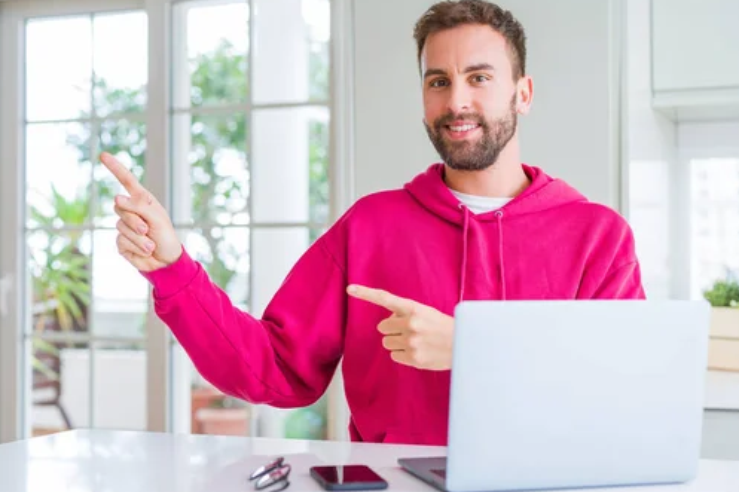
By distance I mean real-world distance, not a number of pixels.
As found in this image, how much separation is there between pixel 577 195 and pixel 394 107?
1.07 metres

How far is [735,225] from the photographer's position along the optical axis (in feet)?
10.2

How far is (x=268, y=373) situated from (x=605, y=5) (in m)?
1.48

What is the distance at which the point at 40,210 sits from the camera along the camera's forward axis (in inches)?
146

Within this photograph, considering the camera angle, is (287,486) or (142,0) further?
(142,0)

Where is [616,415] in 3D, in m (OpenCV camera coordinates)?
(0.30, 0.21, 1.19)

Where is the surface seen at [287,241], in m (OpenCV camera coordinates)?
(-0.28, -0.01, 3.33)

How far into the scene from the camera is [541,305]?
1.15m

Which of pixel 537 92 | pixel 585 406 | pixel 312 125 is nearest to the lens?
pixel 585 406

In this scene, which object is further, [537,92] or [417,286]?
[537,92]

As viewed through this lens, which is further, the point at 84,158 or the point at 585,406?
the point at 84,158

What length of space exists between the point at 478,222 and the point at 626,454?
0.76 meters

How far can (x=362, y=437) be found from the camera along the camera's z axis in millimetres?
1886

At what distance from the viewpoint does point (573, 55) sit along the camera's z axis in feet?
8.86

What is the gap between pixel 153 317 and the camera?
3.42 metres

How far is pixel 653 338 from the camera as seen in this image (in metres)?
1.19

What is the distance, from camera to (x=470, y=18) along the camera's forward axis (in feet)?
6.15

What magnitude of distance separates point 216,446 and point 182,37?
2243mm

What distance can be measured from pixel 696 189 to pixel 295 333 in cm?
177

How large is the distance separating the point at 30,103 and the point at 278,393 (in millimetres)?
2310

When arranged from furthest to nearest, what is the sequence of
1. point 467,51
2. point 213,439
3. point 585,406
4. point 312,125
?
point 312,125
point 467,51
point 213,439
point 585,406

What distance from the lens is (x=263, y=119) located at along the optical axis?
3.35m

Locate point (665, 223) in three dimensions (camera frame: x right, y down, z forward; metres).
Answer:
(0.93, -0.07, 3.06)
